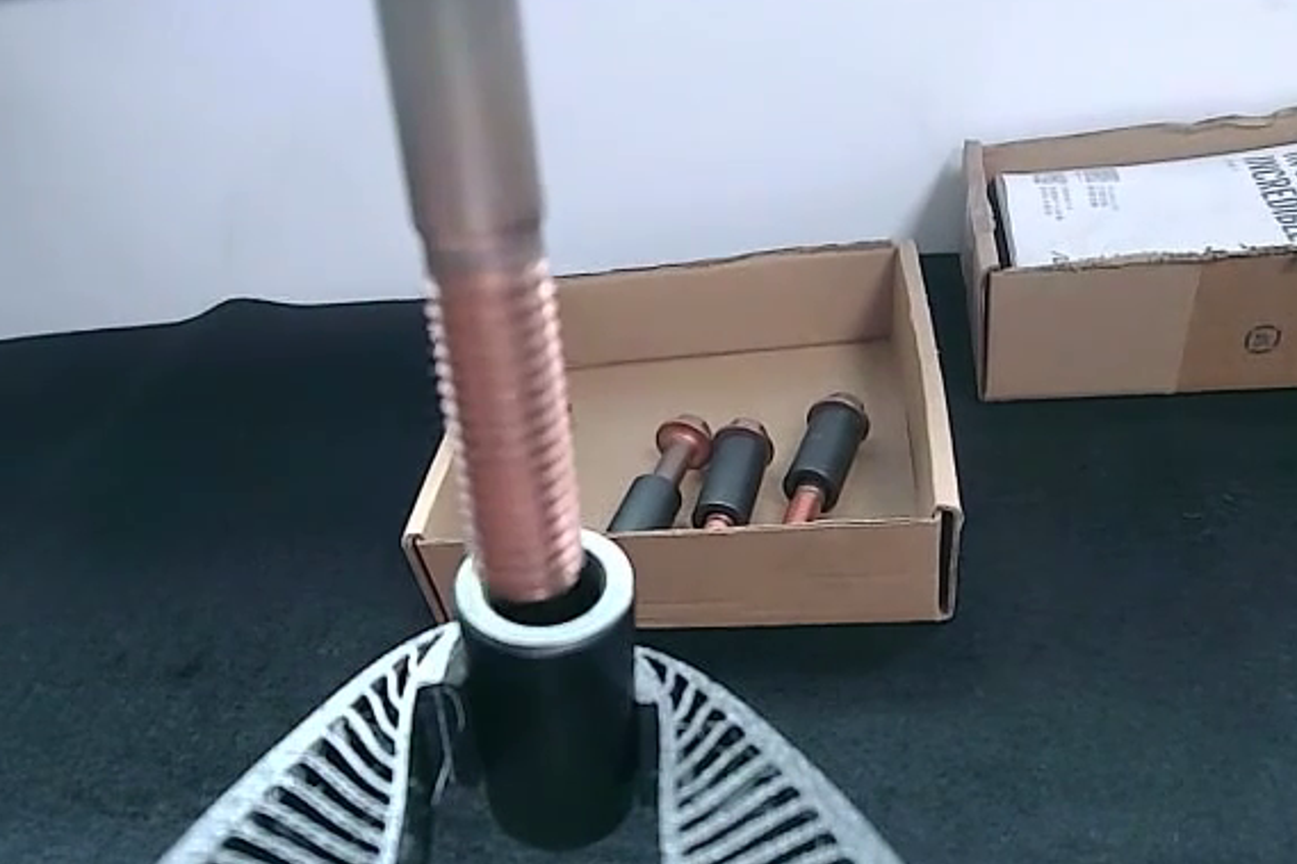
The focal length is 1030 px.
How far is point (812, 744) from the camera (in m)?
0.27
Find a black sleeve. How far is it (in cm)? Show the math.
Pixel: (548, 696)
Endpoints: (464, 701), (634, 686)
Apparent size = sqrt((634 - 464)^2 + (701 - 686)^2) = 171 px
Actual size ≈ 2.0 cm
Distance = focal length * actual size / apparent size = 1030 * 2.0 / 171 = 12.0 cm
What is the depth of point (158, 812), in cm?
29.7
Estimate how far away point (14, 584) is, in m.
0.40
